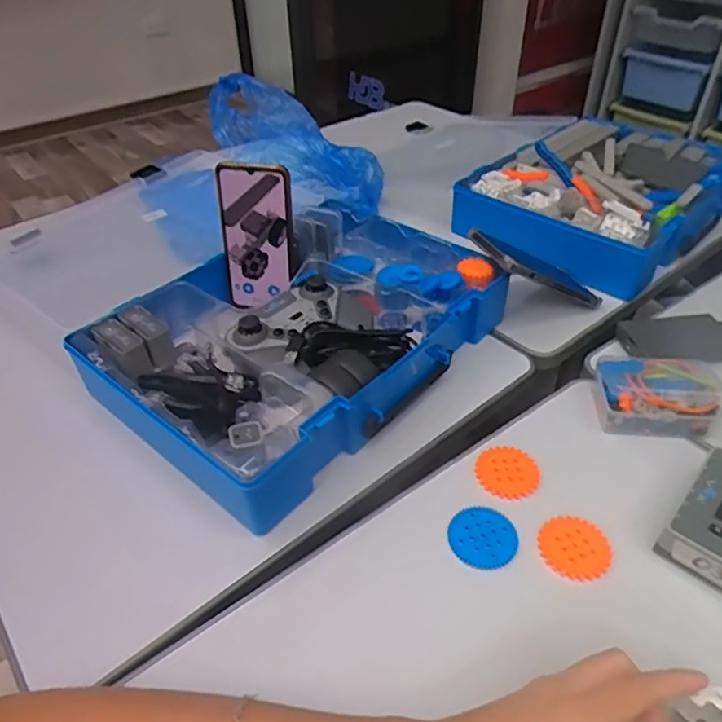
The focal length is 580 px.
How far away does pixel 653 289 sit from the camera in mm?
710

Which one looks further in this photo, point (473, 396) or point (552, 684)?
point (473, 396)

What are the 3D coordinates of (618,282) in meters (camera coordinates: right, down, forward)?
(0.296, -0.091, 0.674)

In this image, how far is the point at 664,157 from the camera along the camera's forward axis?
2.679 ft

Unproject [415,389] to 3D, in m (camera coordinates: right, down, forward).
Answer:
(0.051, 0.026, 0.547)

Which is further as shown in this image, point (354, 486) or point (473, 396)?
point (473, 396)

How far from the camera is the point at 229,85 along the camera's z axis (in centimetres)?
88.0

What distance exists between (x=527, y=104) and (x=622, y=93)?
32.6 centimetres

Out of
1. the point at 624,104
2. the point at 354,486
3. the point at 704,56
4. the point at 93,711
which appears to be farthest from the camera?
the point at 624,104

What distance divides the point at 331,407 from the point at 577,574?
0.216 meters

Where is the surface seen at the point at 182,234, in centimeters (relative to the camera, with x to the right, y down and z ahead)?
(-24.4, -17.3, 80.0)

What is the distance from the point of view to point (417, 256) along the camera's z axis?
2.214 ft

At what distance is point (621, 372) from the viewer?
0.528m

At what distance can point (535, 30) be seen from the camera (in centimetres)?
203.1

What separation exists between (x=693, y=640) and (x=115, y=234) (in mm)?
721

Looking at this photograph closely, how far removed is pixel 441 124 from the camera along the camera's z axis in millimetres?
1108

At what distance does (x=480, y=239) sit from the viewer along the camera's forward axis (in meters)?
0.600

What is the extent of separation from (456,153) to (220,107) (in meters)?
0.392

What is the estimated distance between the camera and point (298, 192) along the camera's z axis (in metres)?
0.776

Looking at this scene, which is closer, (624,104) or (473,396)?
(473,396)

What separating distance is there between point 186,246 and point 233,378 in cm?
37.8

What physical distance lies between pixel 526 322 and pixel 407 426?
8.44 inches

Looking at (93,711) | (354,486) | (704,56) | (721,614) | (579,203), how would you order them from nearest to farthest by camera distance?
1. (93,711)
2. (721,614)
3. (354,486)
4. (579,203)
5. (704,56)
